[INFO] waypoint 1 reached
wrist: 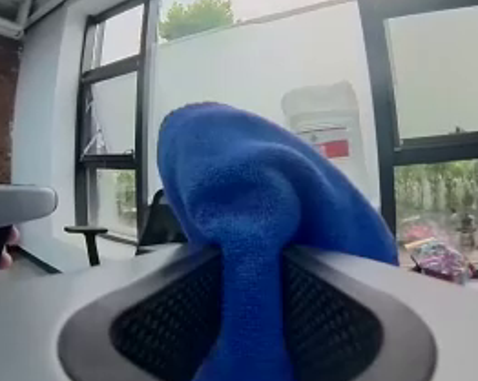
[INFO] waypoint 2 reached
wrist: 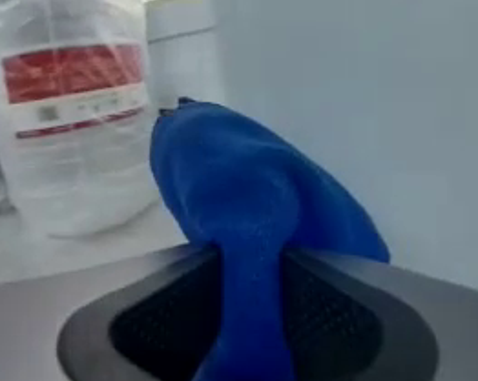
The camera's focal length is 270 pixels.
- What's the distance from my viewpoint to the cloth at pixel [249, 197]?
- around 10.5 cm
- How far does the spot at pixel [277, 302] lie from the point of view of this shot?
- around 11.3 cm
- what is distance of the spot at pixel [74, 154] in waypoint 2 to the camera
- around 32.4 cm
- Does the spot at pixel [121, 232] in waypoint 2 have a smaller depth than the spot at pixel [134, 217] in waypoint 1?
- yep
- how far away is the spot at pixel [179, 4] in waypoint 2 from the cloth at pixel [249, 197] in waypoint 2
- around 66.3 cm
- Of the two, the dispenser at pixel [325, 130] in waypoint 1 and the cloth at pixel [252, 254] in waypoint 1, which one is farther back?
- the dispenser
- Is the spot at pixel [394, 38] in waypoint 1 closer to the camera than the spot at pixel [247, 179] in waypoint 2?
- nope
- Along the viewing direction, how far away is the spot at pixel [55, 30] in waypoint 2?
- around 25.4 cm
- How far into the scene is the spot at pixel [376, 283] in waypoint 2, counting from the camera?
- around 7.8 cm
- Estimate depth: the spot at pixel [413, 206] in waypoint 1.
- around 139.7 cm
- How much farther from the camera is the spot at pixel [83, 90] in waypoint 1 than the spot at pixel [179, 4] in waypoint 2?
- 190.0 cm
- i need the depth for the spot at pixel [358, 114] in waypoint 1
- around 85.4 cm
